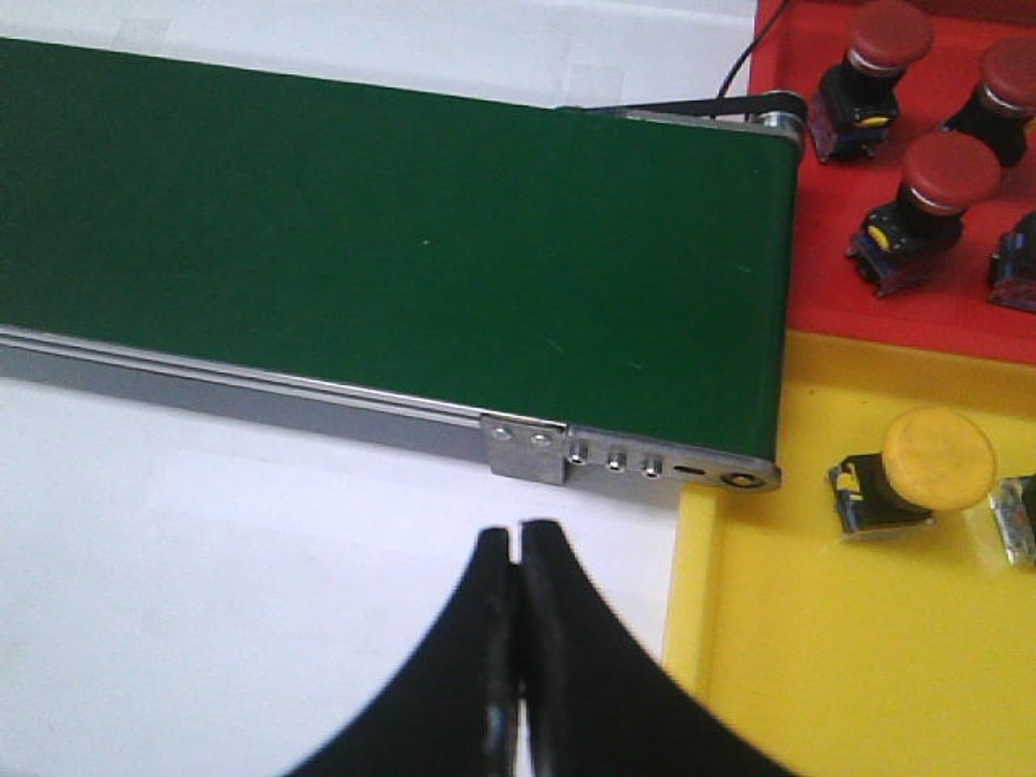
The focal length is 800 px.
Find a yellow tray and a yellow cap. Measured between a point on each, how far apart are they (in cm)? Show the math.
Yellow tray: at (876, 656), depth ≈ 32.6 cm
Yellow cap: at (936, 457), depth ≈ 28.2 cm
Gap across the image ≈ 8.5 cm
Depth gap = 32.6 - 28.2 = 4.4 cm
Total distance = √(gap across the image² + depth gap²) = √(8.5² + 4.4²) = 9.6 cm
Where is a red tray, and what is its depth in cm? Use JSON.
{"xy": [944, 314], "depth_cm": 38.5}
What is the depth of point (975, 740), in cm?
31.1
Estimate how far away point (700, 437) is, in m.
0.296
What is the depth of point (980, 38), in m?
0.457
